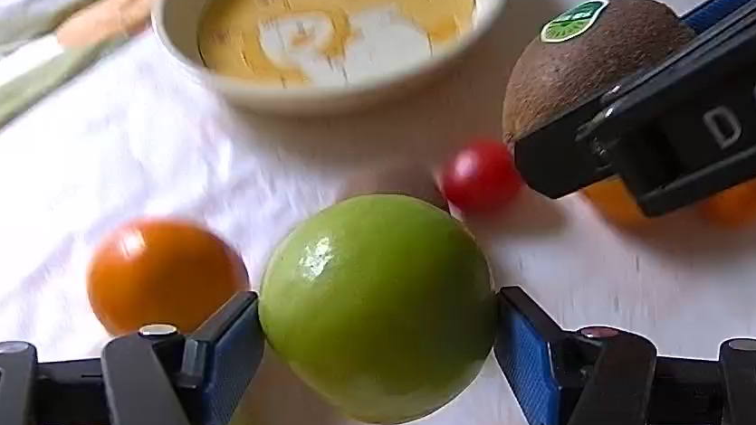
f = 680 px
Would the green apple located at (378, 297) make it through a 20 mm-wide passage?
No
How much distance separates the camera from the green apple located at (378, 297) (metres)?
0.123 m
